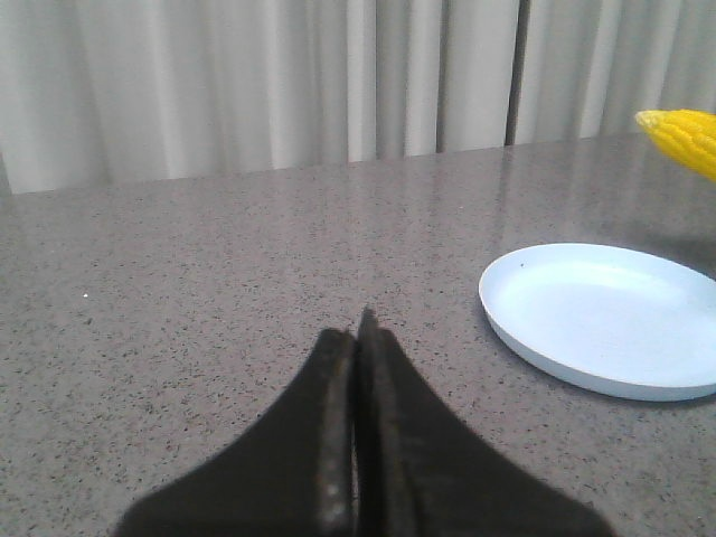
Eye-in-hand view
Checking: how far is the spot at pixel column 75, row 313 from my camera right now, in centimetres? 42.9 cm
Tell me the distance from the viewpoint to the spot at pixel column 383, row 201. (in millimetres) 636 mm
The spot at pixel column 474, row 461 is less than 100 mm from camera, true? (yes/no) Yes
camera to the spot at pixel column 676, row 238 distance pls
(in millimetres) 536 mm
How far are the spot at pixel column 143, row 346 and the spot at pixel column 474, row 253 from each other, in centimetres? 29.6 cm
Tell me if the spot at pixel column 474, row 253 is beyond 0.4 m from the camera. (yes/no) Yes
